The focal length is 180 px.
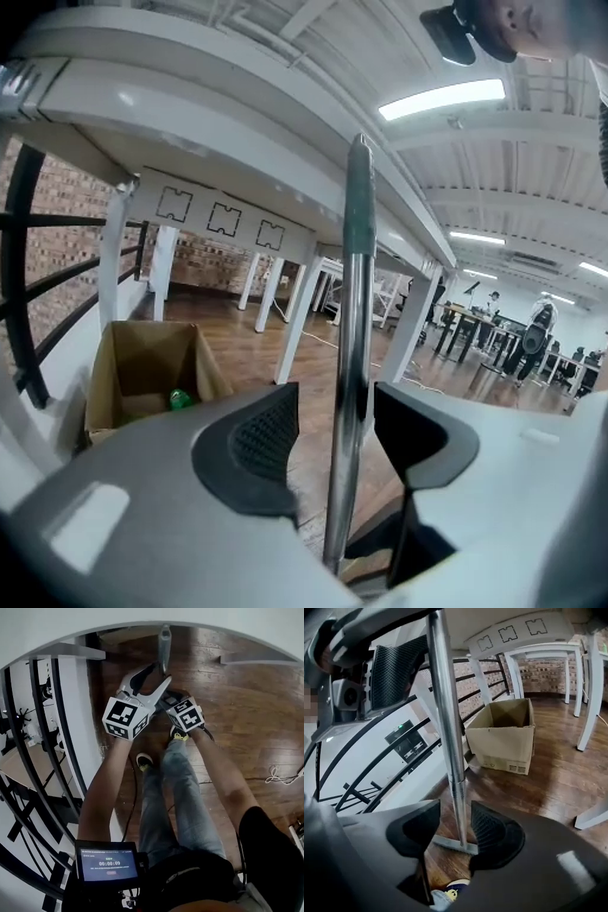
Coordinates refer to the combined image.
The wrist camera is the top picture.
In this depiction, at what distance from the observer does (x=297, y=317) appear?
77.9 cm

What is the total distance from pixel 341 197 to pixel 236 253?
1.85m

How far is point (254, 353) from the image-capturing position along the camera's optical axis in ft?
3.56

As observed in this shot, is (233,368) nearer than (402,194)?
No

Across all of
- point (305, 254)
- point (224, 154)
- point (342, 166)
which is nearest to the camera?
point (224, 154)

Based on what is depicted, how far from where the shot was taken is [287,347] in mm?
803

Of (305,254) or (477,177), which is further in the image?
(477,177)

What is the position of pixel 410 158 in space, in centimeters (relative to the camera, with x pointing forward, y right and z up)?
(211.2, 164.5, 242.3)

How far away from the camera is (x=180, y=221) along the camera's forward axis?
36.5cm

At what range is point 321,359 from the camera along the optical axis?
1.26 m

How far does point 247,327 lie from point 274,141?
55.21 inches

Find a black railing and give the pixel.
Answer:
[17,272]

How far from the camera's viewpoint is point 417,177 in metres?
2.52

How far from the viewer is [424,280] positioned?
1.137ft

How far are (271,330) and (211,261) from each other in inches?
36.45

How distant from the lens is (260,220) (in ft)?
1.48

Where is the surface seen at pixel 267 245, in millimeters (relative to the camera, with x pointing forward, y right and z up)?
(488, -103, 163)

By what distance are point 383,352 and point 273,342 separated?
122.5 centimetres
